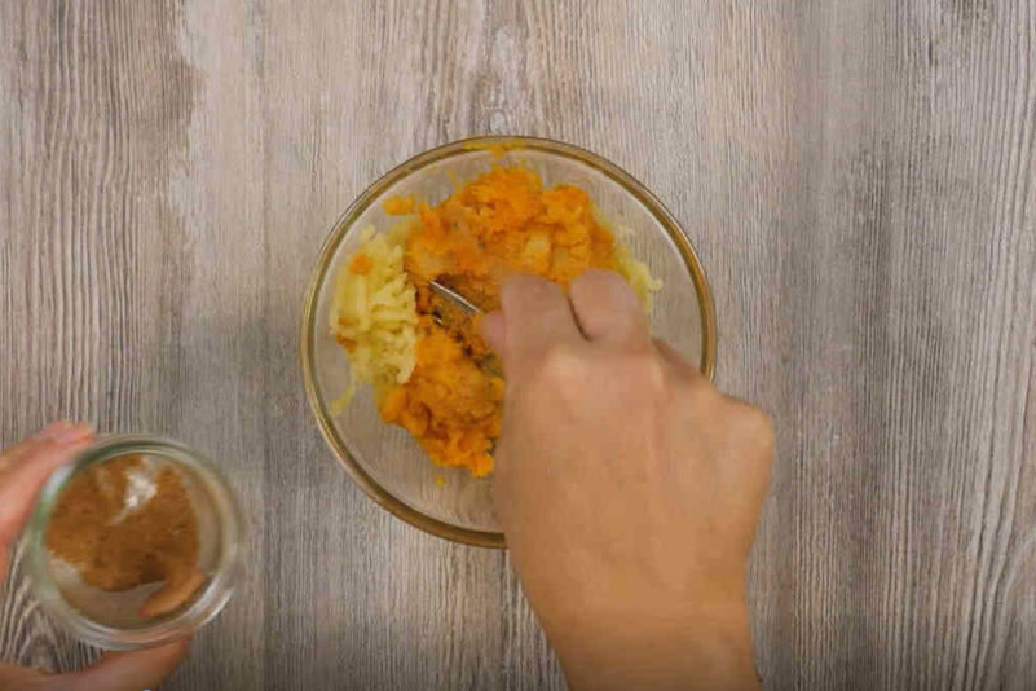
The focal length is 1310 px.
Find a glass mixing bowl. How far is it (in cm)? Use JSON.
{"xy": [435, 184], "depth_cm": 59.9}
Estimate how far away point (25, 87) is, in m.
0.651
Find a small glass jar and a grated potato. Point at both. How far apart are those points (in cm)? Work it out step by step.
Small glass jar: pixel (123, 607), depth ≈ 55.4 cm
Grated potato: pixel (375, 316), depth ≈ 58.0 cm
Gap across the image ≈ 16.2 cm
Depth gap = 58.0 − 55.4 = 2.6 cm
Distance = √(gap across the image² + depth gap²) = √(16.2² + 2.6²) = 16.4 cm
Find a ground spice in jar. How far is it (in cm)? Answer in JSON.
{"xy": [129, 531], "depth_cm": 54.9}
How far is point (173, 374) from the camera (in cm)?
64.5
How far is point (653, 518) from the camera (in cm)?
51.1
